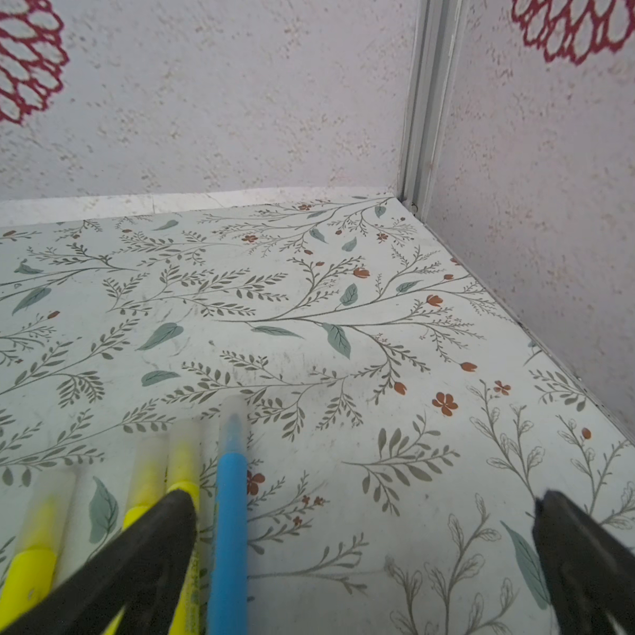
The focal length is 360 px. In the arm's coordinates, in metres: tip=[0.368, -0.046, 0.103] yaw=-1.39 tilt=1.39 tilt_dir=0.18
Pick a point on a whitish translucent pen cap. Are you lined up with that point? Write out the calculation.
Whitish translucent pen cap: pixel (234, 431)
Going straight down, the gripper lands at: (358, 625)
Offset right in the picture ≈ -0.075 m
Offset up in the picture ≈ 0.081 m
Picture right, in the arm's axes = (cos(yaw), sin(yaw)) = (cos(-1.39), sin(-1.39)) = (0.180, -0.984)
Picture up, in the arm's axes = (-sin(yaw), cos(yaw)) = (0.984, 0.180)
Move = offset right · picture right + offset up · picture up = -0.075 · (0.180, -0.984) + 0.081 · (0.984, 0.180) = (0.066, 0.088) m
Target = tip + move = (0.368, -0.046) + (0.066, 0.088) = (0.434, 0.042) m
Length of the move = √(0.066² + 0.088²) = 0.110 m
Lined up (within 0.02 m)? 0.110 ≥ 0.02, so no
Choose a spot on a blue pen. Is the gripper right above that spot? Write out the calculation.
Blue pen: pixel (227, 598)
Going straight down, the gripper lands at: (358, 625)
Offset right in the picture ≈ -0.054 m
Offset up in the picture ≈ 0.004 m
Picture right, in the arm's axes = (cos(yaw), sin(yaw)) = (cos(-1.39), sin(-1.39)) = (0.180, -0.984)
Picture up, in the arm's axes = (-sin(yaw), cos(yaw)) = (0.984, 0.180)
Move = offset right · picture right + offset up · picture up = -0.054 · (0.180, -0.984) + 0.004 · (0.984, 0.180) = (-0.006, 0.054) m
Target = tip + move = (0.368, -0.046) + (-0.006, 0.054) = (0.362, 0.008) m
Length of the move = √((-0.006)² + 0.054²) = 0.054 m
Lined up (within 0.02 m)? 0.054 ≥ 0.02, so no
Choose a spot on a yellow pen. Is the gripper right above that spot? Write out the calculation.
Yellow pen: pixel (40, 536)
Going straight down, the gripper lands at: (358, 625)
Offset right in the picture ≈ -0.143 m
Offset up in the picture ≈ 0.023 m
Picture right, in the arm's axes = (cos(yaw), sin(yaw)) = (cos(-1.39), sin(-1.39)) = (0.180, -0.984)
Picture up, in the arm's axes = (-sin(yaw), cos(yaw)) = (0.984, 0.180)
Move = offset right · picture right + offset up · picture up = -0.143 · (0.180, -0.984) + 0.023 · (0.984, 0.180) = (-0.003, 0.145) m
Target = tip + move = (0.368, -0.046) + (-0.003, 0.145) = (0.365, 0.099) m
Length of the move = √((-0.003)² + 0.145²) = 0.145 m
Lined up (within 0.02 m)? 0.145 ≥ 0.02, so no
